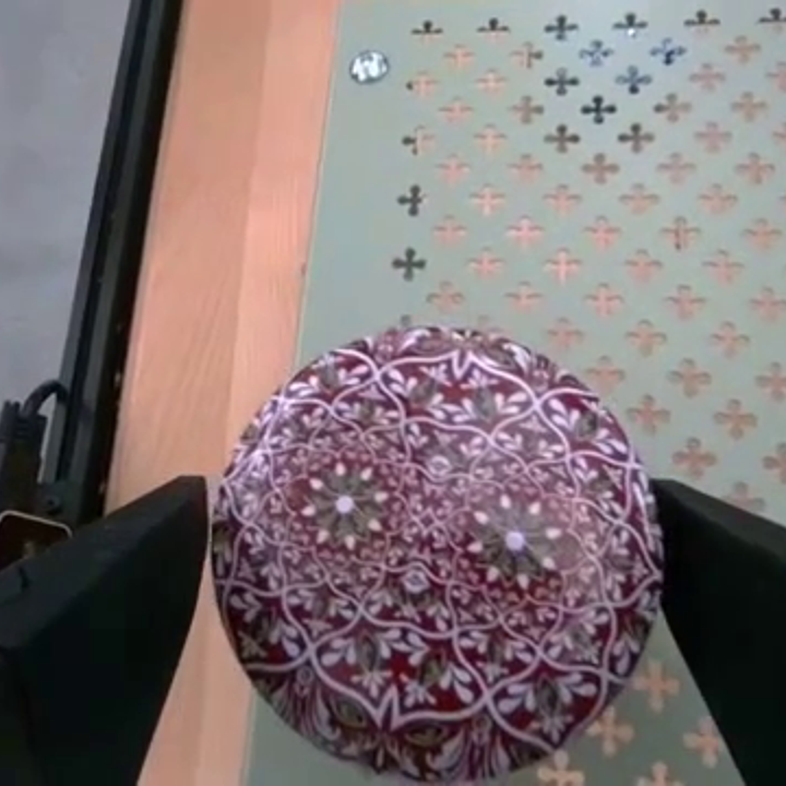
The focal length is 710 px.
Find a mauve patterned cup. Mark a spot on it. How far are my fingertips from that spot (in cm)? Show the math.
Where the fingertips would meet: pixel (433, 515), depth ≈ 10.9 cm
Mauve patterned cup: pixel (439, 560), depth ≈ 9.0 cm
Ahead = object depth − fingertip depth = 9.0 − 10.9 = -1.9 cm
Right of the fingertips ≈ -0.1 cm
Down from the fingertips ≈ 0.2 cm
Total distance = √(ahead² + right² + down²) = √((-1.9)² + (-0.1)² + 0.2²) = 1.9 cm
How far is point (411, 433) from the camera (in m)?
0.10
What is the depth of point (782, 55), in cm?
15.2
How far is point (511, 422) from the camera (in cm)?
9.6
